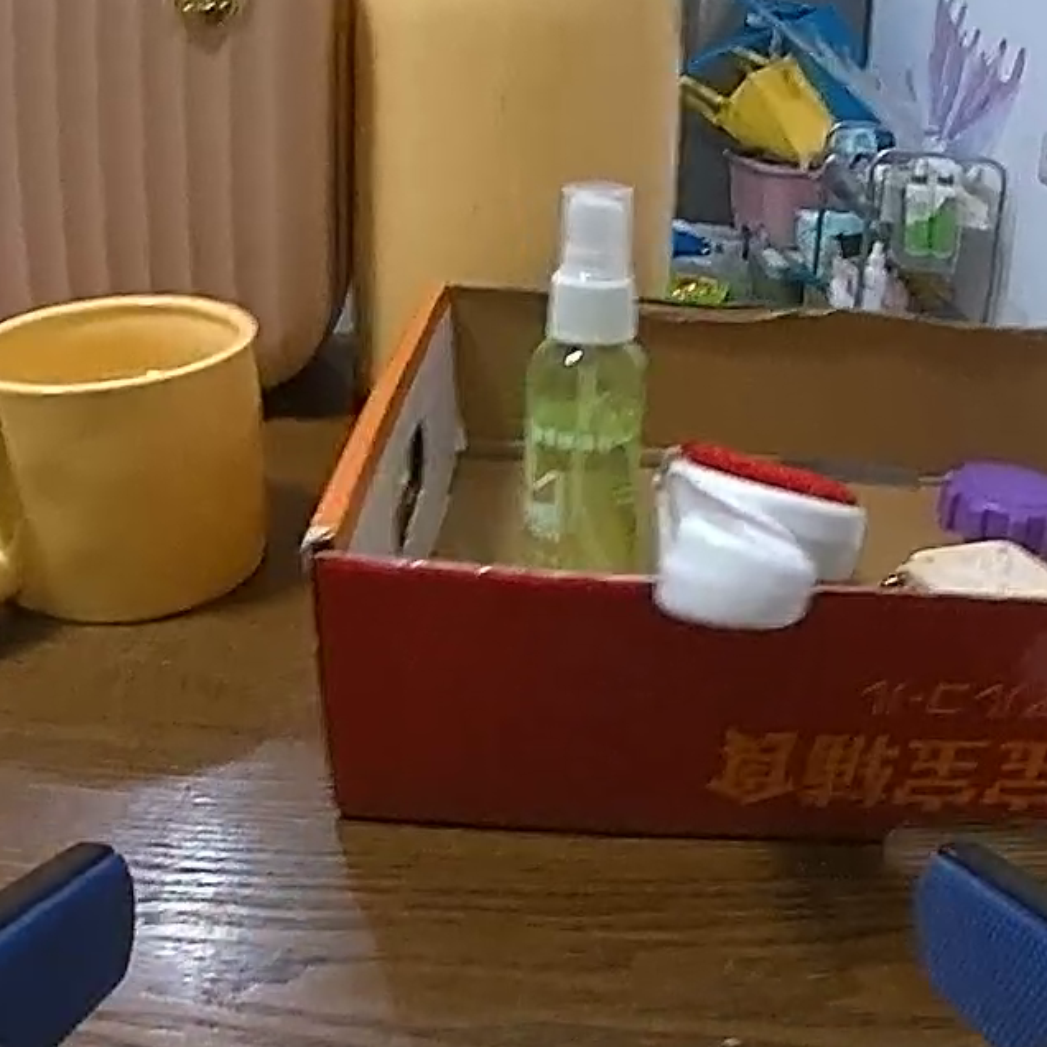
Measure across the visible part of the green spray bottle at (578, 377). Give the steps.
Actual size ≈ 3.1 cm
Edges: (525, 377), (644, 377)
Size in the image = 644 - 525 = 119 px
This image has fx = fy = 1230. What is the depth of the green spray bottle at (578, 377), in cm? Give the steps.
Distance = focal length · actual size / size in the image = 1230 · 3.1 / 119 = 32.0 cm
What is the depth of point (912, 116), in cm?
242.5
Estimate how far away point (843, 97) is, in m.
2.319
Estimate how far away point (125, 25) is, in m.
0.428
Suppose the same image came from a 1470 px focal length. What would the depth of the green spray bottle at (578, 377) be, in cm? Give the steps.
Distance = focal length · actual size / size in the image = 1470 · 3.1 / 119 = 38.3 cm
